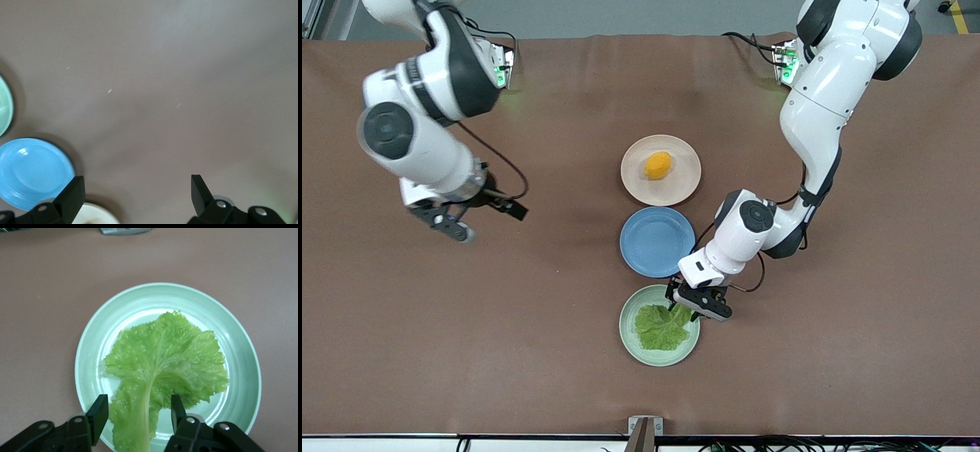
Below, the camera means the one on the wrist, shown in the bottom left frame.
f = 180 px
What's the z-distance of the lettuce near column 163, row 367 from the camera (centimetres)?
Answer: 18.9 cm
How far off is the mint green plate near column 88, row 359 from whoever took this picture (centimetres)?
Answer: 18.1 cm
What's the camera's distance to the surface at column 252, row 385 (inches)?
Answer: 7.8 in
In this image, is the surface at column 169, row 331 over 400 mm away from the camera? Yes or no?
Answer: no
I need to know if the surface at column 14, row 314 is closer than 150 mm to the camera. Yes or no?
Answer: no
